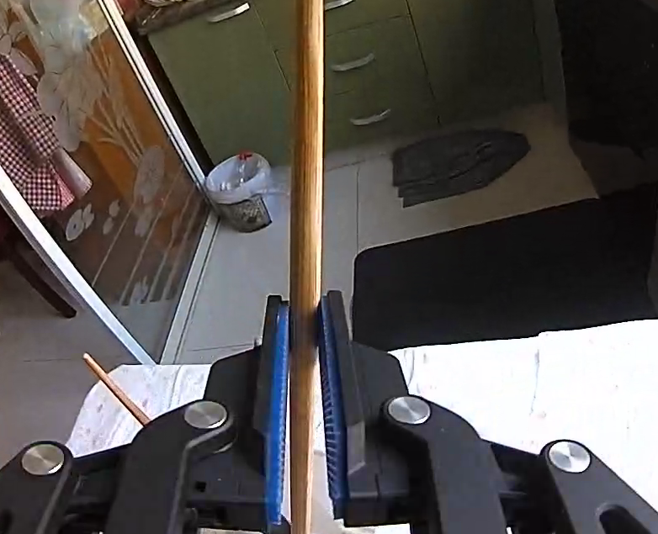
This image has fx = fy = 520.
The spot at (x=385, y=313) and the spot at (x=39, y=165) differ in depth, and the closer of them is the spot at (x=39, y=165).
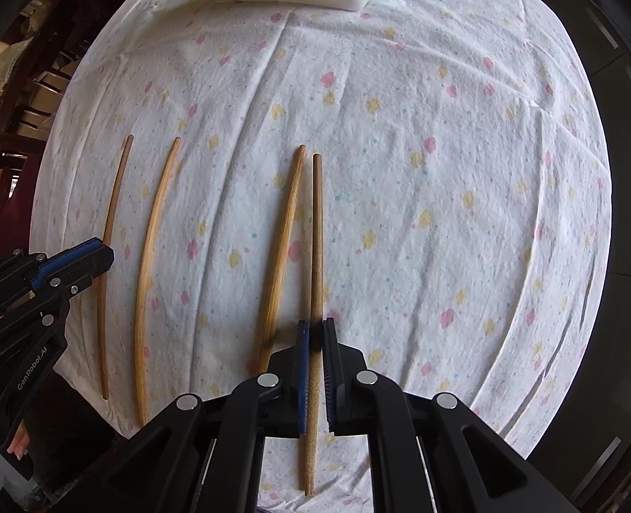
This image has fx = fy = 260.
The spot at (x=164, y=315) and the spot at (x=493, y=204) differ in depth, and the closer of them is the spot at (x=493, y=204).
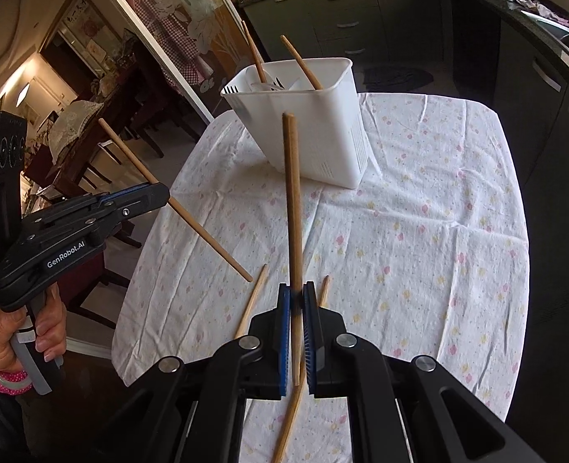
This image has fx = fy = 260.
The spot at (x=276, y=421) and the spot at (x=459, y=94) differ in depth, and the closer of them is the spot at (x=276, y=421).
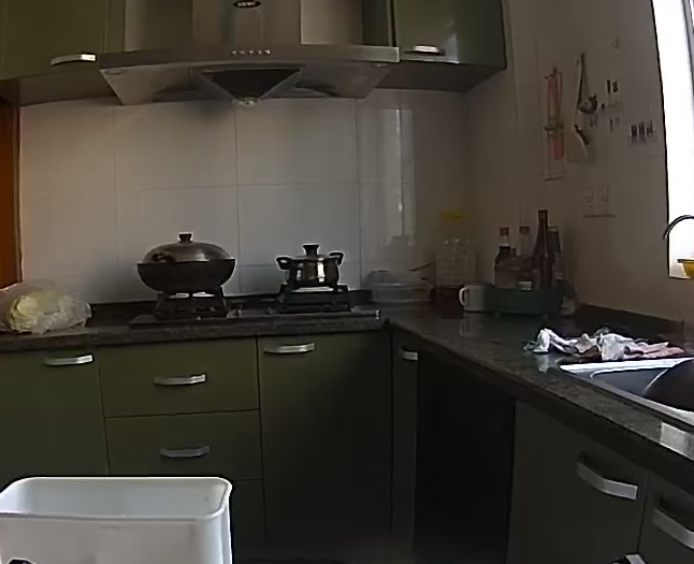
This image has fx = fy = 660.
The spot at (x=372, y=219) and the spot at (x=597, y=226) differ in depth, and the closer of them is the spot at (x=597, y=226).
